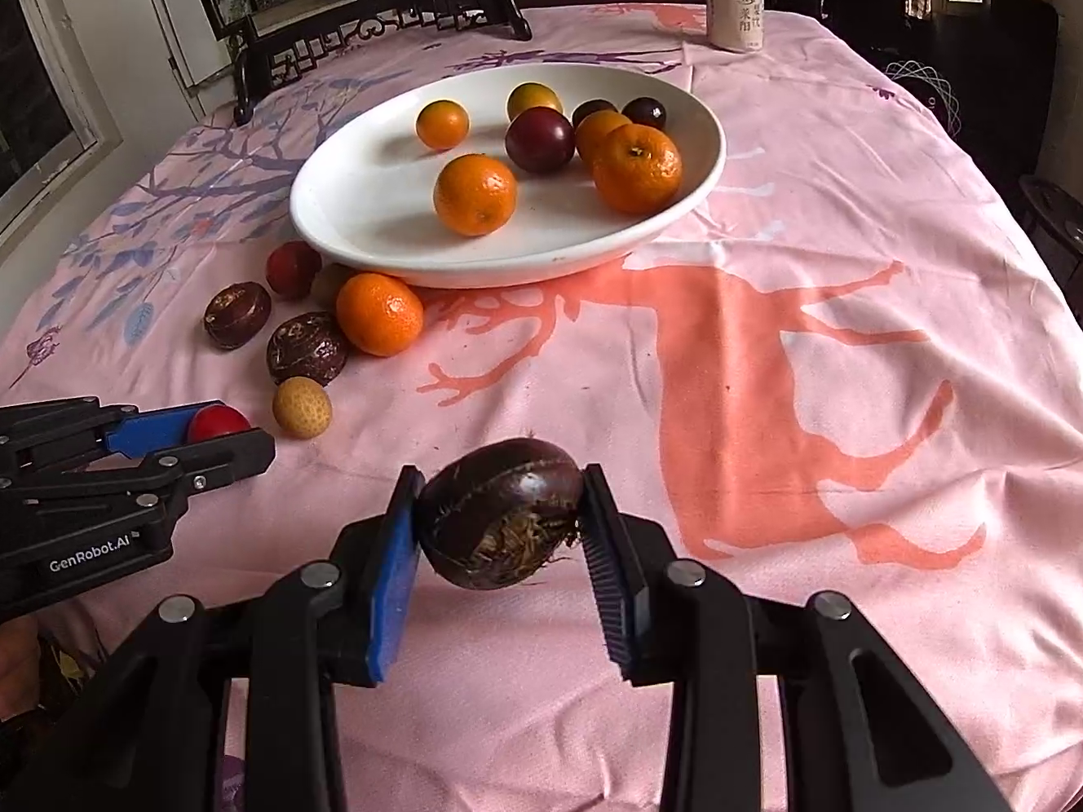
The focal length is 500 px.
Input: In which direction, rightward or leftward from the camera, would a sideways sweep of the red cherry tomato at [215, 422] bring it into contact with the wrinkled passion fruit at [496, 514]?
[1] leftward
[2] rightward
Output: 2
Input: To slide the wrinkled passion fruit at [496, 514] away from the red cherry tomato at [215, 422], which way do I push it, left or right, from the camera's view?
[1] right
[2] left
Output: 1
